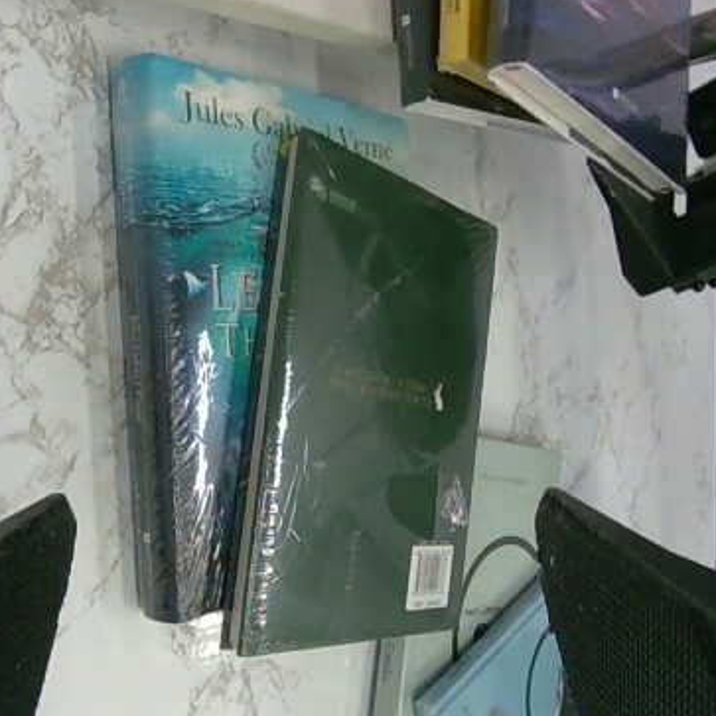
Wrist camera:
- how far in front of the tool tip is the dark green book at (361, 432), along the approach
Options: 59 mm | 130 mm
- 130 mm
- Can you tell which is nearer the fingertips, the teal book at (200, 131) or the top book at (588, 48)?
Options: the top book | the teal book
- the teal book
- lateral offset of the dark green book at (361, 432) from the gripper fingers?
Options: 26 mm to the left | 26 mm to the right
- 26 mm to the right
